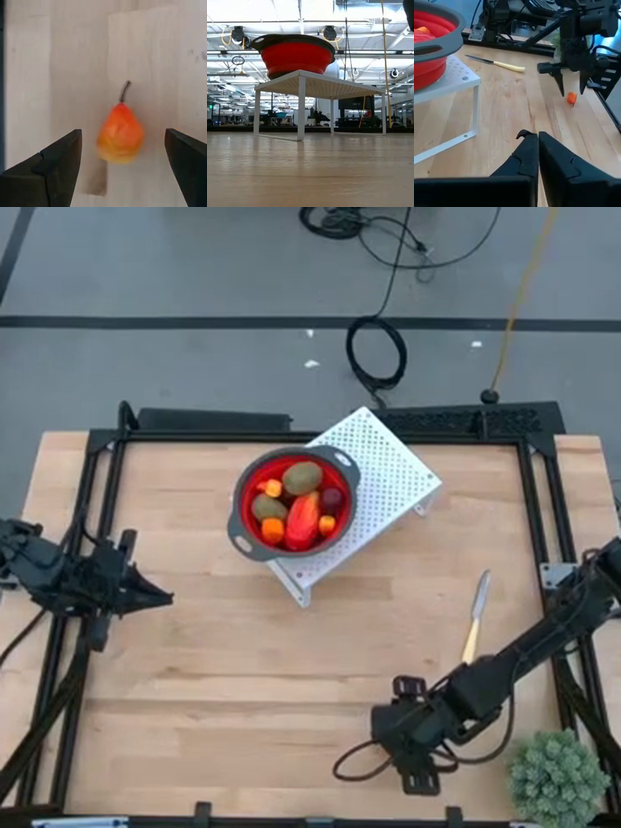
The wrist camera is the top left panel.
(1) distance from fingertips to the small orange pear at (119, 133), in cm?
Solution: 0.2 cm
